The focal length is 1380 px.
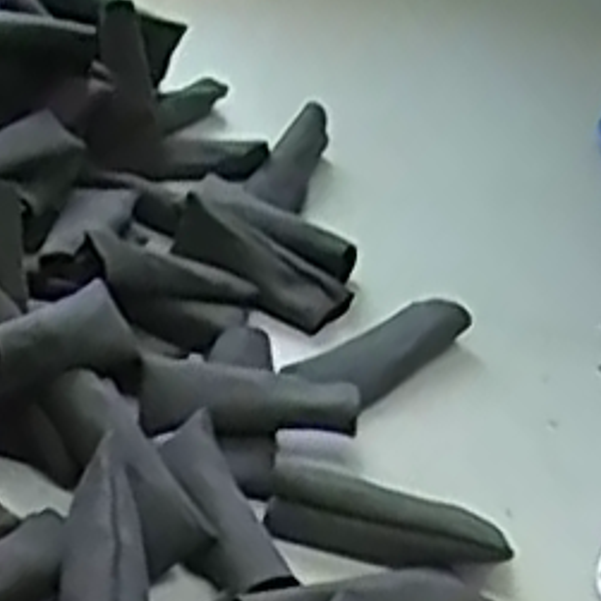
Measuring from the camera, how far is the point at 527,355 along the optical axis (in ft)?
2.411

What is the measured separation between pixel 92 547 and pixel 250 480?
0.336ft

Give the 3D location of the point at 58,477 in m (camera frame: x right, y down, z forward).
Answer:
(-0.110, 0.080, 0.619)

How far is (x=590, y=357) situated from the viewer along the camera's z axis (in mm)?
740

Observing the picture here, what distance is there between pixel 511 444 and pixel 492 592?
0.350 feet

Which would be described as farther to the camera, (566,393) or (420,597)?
(566,393)

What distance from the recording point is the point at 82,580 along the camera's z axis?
52.6 centimetres

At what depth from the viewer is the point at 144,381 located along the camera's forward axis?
0.665 metres

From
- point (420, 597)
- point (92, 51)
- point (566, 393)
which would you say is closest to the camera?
point (420, 597)

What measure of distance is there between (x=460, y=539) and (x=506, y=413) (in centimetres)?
12.3

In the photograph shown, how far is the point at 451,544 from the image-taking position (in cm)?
58.7

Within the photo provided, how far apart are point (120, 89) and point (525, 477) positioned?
351mm

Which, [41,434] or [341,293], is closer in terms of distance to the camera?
[41,434]

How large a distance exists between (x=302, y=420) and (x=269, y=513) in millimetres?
58

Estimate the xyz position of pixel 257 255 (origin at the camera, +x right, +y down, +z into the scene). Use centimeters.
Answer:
(-2.4, -2.5, 77.0)

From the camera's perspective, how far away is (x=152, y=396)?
66.5cm

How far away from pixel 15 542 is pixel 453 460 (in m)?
0.232

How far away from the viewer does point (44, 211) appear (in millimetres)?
758

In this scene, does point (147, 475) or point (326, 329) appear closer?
point (147, 475)

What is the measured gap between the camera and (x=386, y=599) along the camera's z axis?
55.7cm

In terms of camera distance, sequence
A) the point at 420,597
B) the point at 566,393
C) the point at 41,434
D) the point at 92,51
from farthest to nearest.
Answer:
the point at 92,51, the point at 566,393, the point at 41,434, the point at 420,597

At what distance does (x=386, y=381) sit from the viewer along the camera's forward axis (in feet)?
2.282

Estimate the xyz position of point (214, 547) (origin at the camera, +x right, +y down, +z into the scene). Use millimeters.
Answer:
(-36, 103, 572)
